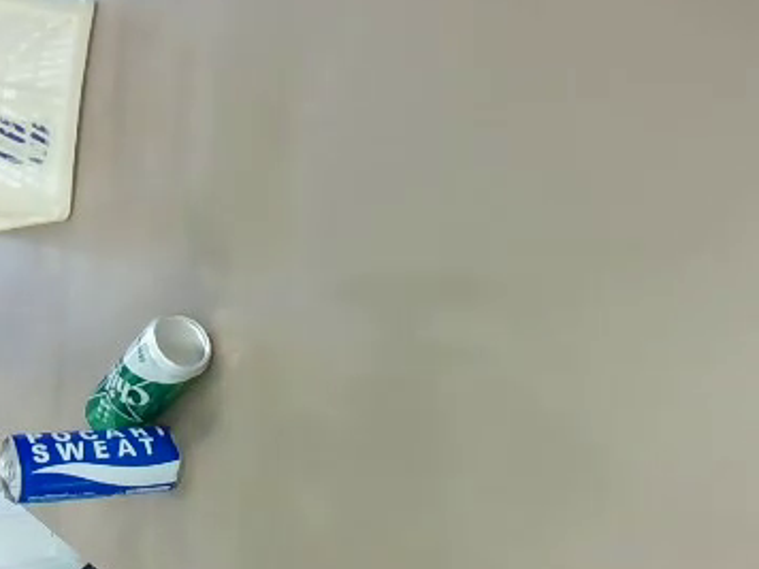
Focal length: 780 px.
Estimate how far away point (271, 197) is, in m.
0.47
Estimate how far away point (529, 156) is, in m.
0.31
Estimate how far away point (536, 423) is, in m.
0.32
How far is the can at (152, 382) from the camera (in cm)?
53.6
